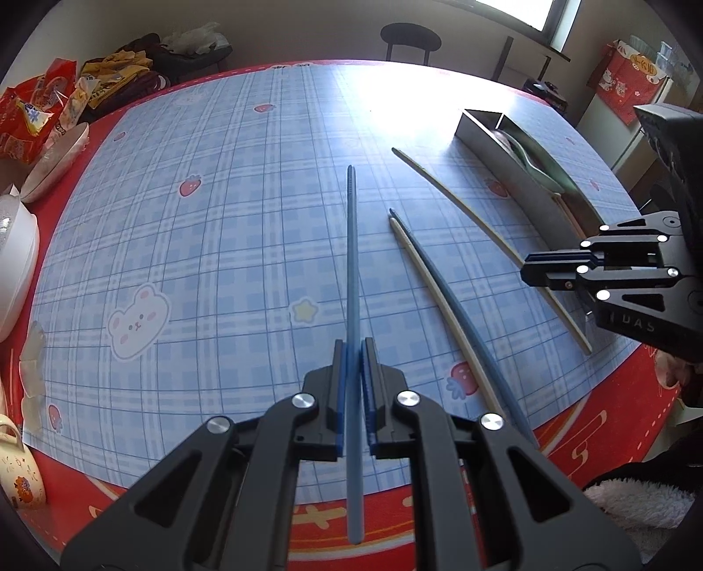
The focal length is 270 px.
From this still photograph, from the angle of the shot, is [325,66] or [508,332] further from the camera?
[325,66]

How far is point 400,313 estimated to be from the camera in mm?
182

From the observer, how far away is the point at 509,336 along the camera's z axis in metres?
0.180

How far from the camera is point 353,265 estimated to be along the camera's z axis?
14.8cm

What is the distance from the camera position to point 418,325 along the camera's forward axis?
180mm

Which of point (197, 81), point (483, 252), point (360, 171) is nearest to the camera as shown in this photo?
point (483, 252)

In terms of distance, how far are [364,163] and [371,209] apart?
0.062m

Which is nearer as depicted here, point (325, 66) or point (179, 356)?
point (179, 356)

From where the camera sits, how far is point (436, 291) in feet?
0.620

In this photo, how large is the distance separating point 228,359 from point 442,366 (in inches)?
5.53

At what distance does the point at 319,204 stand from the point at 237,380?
15.1 centimetres

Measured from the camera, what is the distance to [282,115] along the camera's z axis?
0.286 metres

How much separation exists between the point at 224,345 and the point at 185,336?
0.032 metres

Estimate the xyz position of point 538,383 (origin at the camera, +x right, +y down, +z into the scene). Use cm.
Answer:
(14.5, 7.9, 16.3)

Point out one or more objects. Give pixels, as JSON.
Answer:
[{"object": "window", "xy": [514, 9]}]

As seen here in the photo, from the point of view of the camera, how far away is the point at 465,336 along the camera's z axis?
0.174m

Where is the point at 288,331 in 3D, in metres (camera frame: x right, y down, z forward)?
(-0.041, 0.031, 0.170)

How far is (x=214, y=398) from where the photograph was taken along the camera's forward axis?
14.5cm
